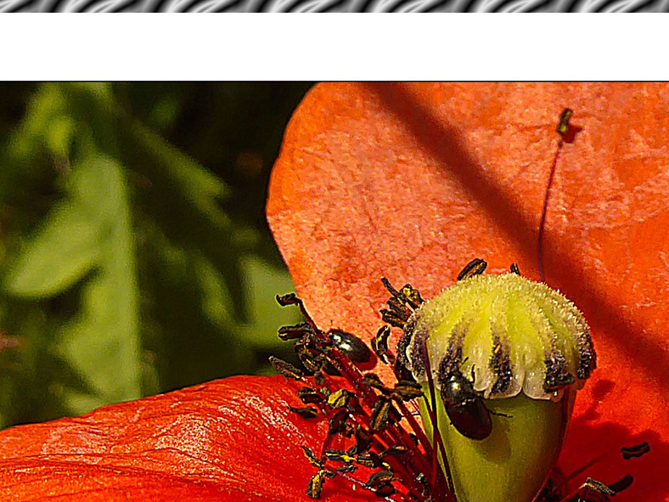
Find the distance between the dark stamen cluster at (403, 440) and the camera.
8.9 centimeters
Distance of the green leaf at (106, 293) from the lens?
11.2 centimeters
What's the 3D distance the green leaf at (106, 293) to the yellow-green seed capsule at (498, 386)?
4.1 centimeters
